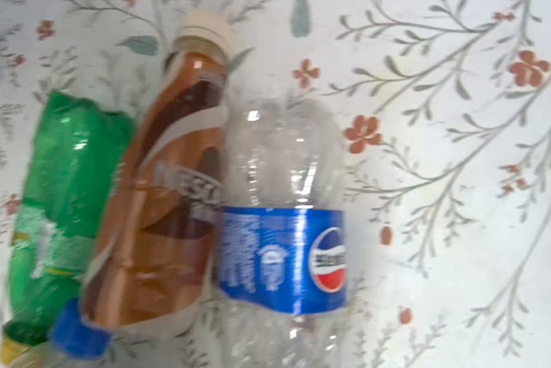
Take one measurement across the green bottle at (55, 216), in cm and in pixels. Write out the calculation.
Physical size ≈ 13.2 cm
Opposite edges: (18, 325), (94, 103)
Size in pixels = √((94 - 18)² + (325 - 103)²) = 235 px
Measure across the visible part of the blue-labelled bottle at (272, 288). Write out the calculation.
Physical size ≈ 5.7 cm
Opposite edges: (220, 289), (345, 287)
Size in pixels = √((345 - 220)² + (289 - 287)²) = 125 px
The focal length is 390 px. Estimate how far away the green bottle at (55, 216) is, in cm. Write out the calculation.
Distance = focal length · physical size / size in pixels = 390 · 13.2 / 235 = 21.9 cm
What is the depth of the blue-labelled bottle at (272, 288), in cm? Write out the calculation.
Distance = focal length · physical size / size in pixels = 390 · 5.7 / 125 = 17.8 cm
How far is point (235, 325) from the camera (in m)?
0.183
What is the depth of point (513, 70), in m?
0.184
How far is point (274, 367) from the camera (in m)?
0.174
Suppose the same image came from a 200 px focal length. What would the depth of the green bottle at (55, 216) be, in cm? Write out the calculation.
Distance = focal length · physical size / size in pixels = 200 · 13.2 / 235 = 11.2 cm
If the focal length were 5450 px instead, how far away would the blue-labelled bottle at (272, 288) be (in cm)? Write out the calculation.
Distance = focal length · physical size / size in pixels = 5450 · 5.7 / 125 = 248.5 cm
